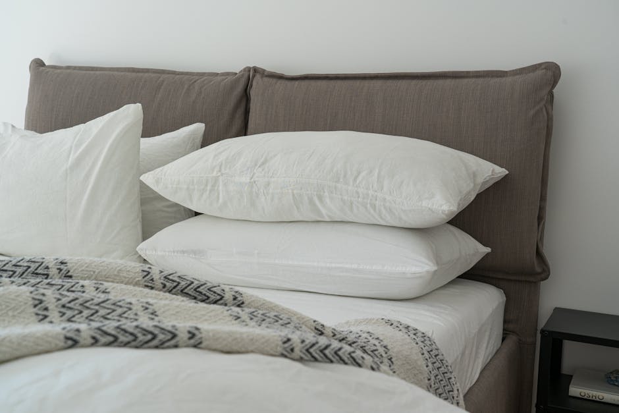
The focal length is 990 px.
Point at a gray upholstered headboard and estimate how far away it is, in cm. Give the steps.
Location: (361, 107)
Edge pixels: (33, 71), (547, 162)
Apparent span = √((547 - 33)² + (162 - 71)²) = 522 px
Physical span ≈ 110.8 cm
Depth = focal length · physical span / apparent span = 990 · 110.8 / 522 = 210.1 cm
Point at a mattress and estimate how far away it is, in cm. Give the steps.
Location: (430, 314)
Edge pixels: (239, 288), (502, 332)
Apparent span = √((502 - 239)² + (332 - 288)²) = 267 px
Physical span ≈ 47.2 cm
Depth = focal length · physical span / apparent span = 990 · 47.2 / 267 = 175.0 cm
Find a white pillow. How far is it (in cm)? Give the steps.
Location: (326, 178)
Edge pixels: (141, 178), (502, 176)
Apparent span = √((502 - 141)² + (178 - 176)²) = 361 px
Physical span ≈ 66.8 cm
Depth = focal length · physical span / apparent span = 990 · 66.8 / 361 = 183.2 cm
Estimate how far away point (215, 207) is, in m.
1.908
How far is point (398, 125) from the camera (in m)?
2.084
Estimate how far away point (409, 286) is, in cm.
173.5
